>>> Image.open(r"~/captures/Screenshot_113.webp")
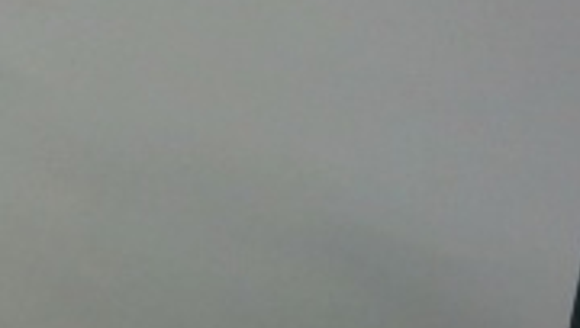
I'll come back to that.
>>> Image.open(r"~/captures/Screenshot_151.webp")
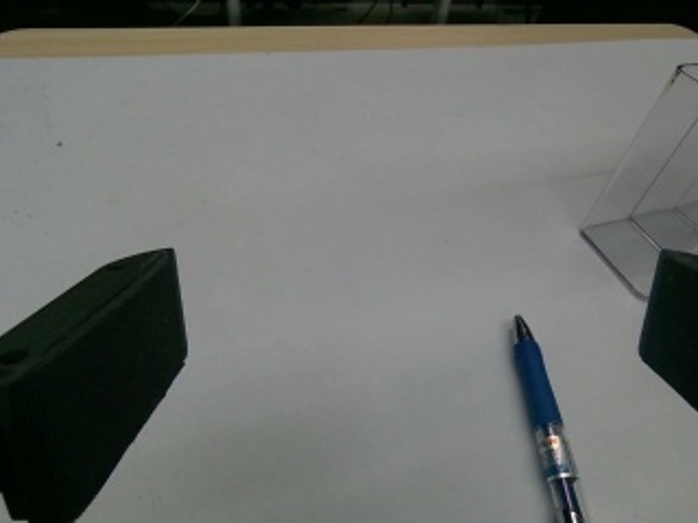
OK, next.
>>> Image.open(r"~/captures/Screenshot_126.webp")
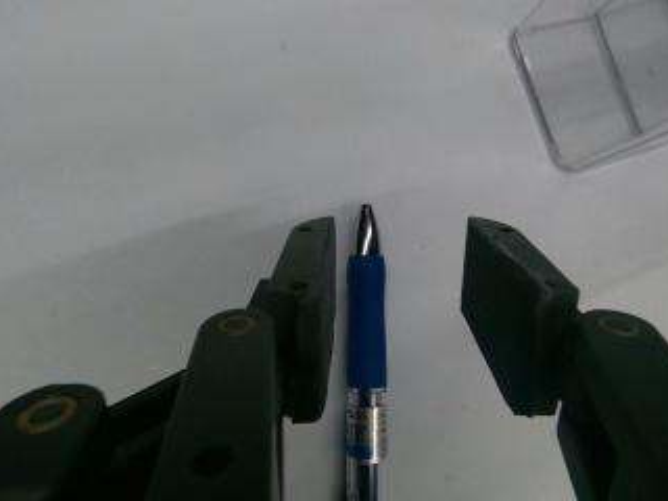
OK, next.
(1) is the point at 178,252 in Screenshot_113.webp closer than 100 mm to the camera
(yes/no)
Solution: no
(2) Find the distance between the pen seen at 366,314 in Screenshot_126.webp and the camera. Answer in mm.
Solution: 134 mm
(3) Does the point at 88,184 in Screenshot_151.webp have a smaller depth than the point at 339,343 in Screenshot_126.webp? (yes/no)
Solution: no
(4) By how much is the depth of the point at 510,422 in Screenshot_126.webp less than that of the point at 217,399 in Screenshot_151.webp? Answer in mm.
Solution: 40 mm
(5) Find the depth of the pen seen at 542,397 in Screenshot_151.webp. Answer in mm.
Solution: 187 mm
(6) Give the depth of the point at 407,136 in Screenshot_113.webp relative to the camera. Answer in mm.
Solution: 196 mm
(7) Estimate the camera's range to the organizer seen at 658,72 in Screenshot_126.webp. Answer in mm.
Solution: 180 mm
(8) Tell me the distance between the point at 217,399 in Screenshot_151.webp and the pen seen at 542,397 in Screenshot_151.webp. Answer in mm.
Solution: 130 mm
